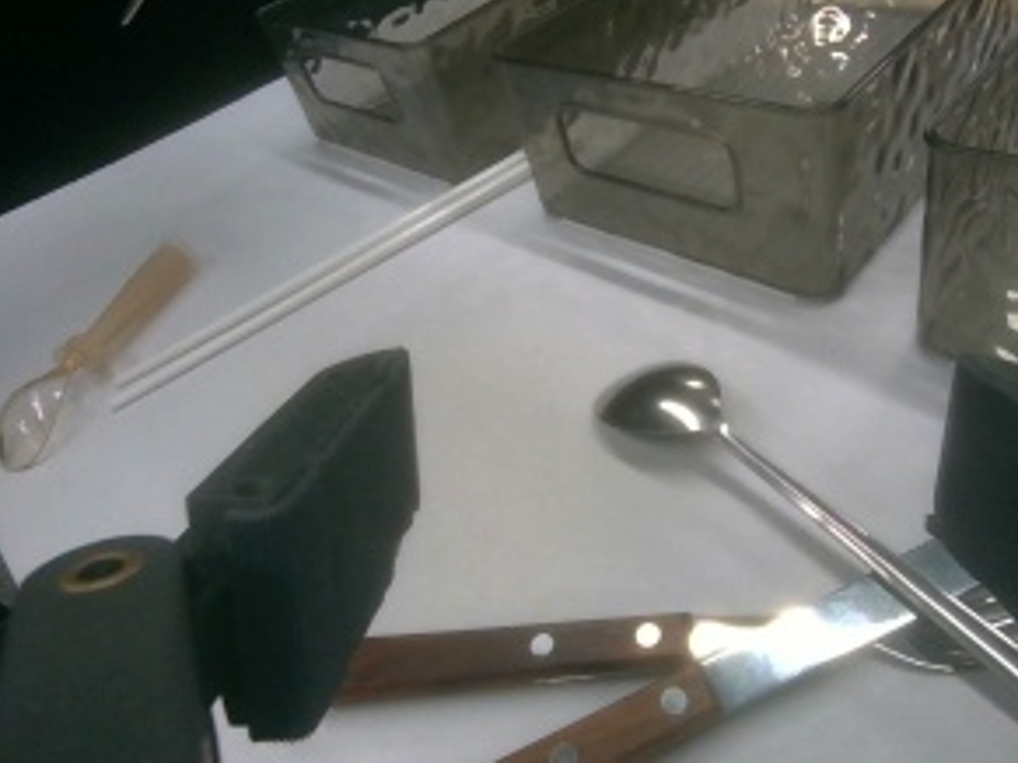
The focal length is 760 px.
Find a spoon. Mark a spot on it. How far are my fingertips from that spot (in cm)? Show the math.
Where the fingertips would meet: pixel (667, 388), depth: about 11.2 cm
Spoon: pixel (33, 411), depth: about 32.1 cm
Ahead = object depth - fingertip depth = 32.1 - 11.2 = 20.9 cm
Right of the fingertips: about -25.3 cm
Down from the fingertips: about 2.2 cm
Distance = sqrt(ahead^2 + right^2 + down^2) = sqrt(20.9^2 + (-25.3)^2 + 2.2^2) = 32.9 cm
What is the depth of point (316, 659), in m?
0.071
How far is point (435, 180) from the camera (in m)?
0.402
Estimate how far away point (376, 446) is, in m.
0.085
